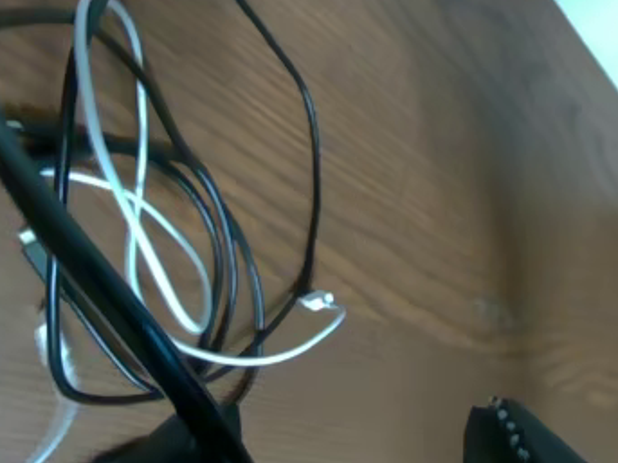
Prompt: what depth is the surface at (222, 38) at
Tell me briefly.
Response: The camera is 325 mm from the surface at (222, 38).

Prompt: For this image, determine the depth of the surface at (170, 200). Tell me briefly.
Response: Estimated at 313 mm.

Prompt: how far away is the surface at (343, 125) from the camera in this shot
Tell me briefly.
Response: Depth: 386 mm.

